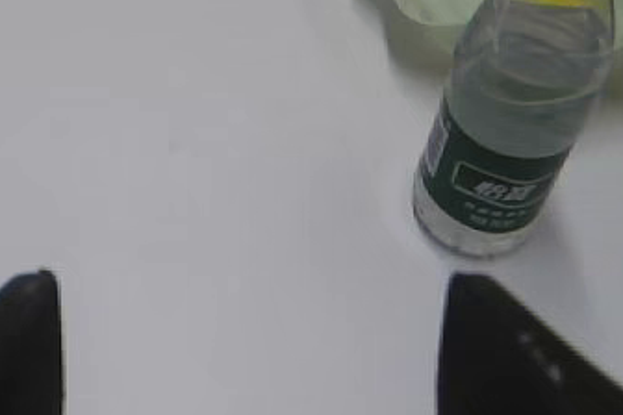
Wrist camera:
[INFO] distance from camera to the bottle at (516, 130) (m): 0.347
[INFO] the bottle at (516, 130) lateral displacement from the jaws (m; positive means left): -0.105
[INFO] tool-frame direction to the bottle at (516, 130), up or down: down
